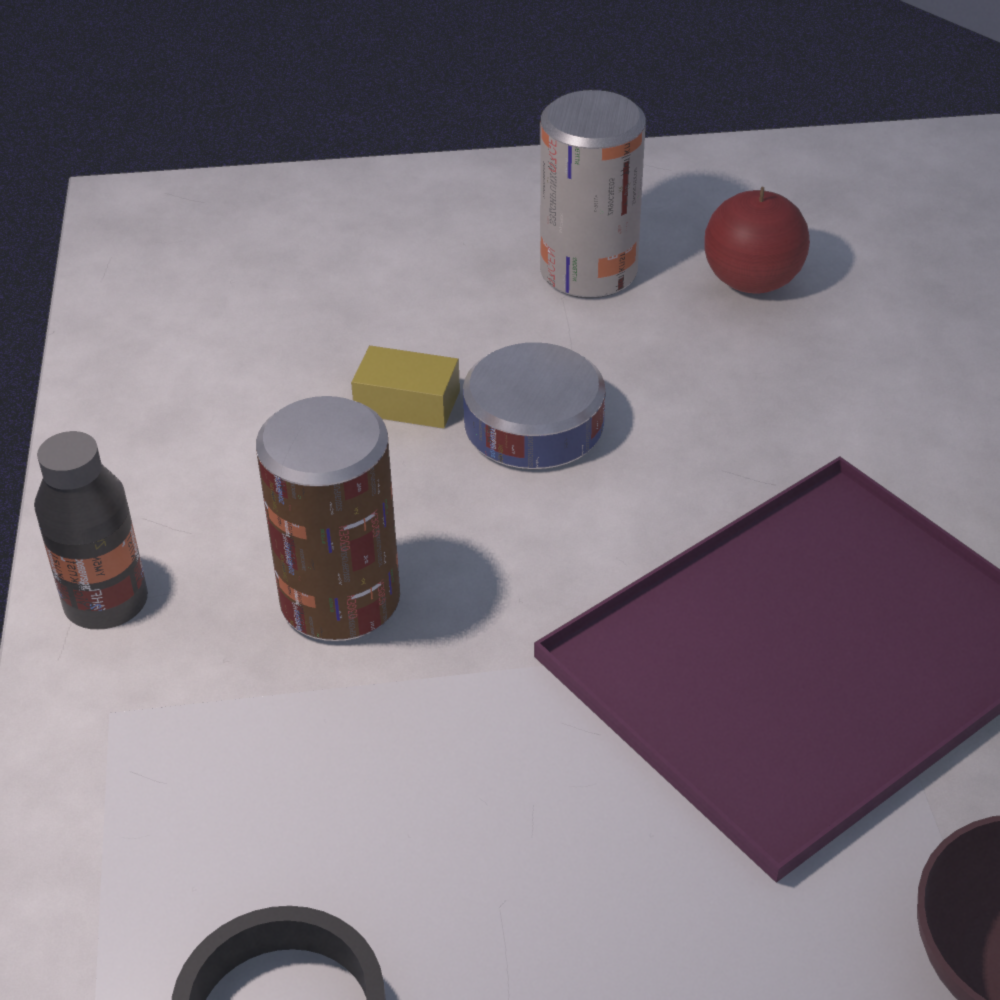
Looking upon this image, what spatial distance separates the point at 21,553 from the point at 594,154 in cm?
41.8

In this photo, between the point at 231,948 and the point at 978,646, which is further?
the point at 978,646

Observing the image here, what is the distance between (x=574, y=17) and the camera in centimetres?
329.9

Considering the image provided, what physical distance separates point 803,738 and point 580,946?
164 millimetres

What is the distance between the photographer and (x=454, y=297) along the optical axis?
1.11 m

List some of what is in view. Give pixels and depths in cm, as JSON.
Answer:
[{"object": "tray", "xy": [795, 662], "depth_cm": 87.4}]

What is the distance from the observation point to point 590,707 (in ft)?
2.81

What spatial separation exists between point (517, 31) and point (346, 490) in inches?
102.81

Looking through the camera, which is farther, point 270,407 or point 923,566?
point 270,407

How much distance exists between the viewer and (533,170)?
4.017 feet

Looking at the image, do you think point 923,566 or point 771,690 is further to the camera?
point 923,566

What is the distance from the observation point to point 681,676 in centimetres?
86.8

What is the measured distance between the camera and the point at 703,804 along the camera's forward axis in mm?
804

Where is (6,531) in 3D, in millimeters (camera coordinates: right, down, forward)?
(-671, 43, 2268)

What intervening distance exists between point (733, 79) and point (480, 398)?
229.8 cm

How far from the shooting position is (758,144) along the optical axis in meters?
1.25

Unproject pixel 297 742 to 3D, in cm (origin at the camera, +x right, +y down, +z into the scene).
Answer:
(-10.2, 12.3, 84.4)

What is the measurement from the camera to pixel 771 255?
1070 mm
